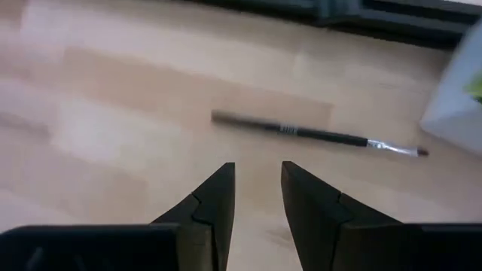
Measured left/right from the fingertips, the paintbrush seen at (312, 133) sits 3.9 cm right.
The paintbrush seen at (312, 133) lies ahead of the gripper tips, along the gripper axis, by 6.0 cm.
